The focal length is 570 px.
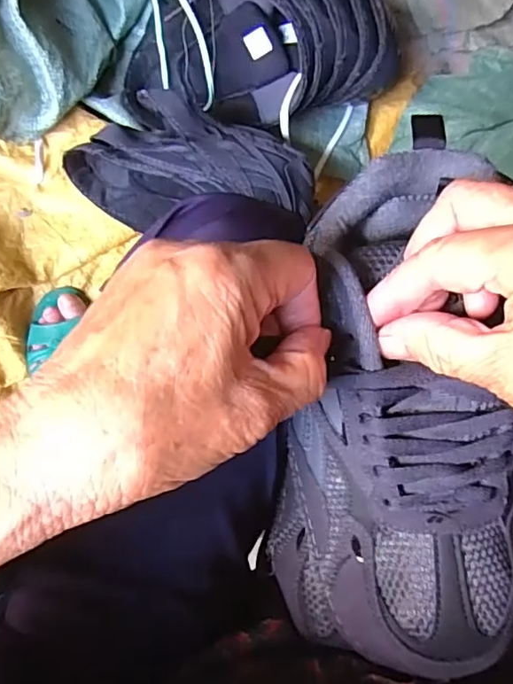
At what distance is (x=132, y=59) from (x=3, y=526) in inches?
26.00

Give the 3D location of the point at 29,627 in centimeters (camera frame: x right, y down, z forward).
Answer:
(-11.3, 14.2, 28.7)

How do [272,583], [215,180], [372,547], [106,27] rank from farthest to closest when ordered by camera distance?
1. [106,27]
2. [215,180]
3. [272,583]
4. [372,547]

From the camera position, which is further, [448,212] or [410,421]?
[410,421]

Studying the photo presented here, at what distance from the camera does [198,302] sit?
177 mm

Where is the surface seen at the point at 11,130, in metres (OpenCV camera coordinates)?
(-0.279, -0.241, 0.642)

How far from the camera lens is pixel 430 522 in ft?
0.805

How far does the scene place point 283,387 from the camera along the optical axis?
0.644 feet

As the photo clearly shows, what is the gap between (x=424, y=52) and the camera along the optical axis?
0.767m

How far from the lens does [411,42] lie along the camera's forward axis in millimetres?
754

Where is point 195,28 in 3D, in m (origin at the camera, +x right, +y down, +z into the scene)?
(-0.071, -0.365, 0.651)

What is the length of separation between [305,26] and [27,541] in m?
0.595

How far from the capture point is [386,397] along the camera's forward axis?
23.5 centimetres

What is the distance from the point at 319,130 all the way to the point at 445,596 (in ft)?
2.001

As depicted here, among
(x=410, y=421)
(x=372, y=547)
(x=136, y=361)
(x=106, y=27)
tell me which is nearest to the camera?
(x=136, y=361)

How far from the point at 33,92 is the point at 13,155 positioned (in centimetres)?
7.9

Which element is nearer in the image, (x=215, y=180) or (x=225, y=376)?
(x=225, y=376)

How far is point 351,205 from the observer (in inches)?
10.50

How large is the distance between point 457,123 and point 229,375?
687 mm

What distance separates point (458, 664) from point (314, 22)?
23.26 inches

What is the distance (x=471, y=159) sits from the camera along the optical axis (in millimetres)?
248

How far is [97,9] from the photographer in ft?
2.199

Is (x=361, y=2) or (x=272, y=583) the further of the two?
(x=361, y=2)
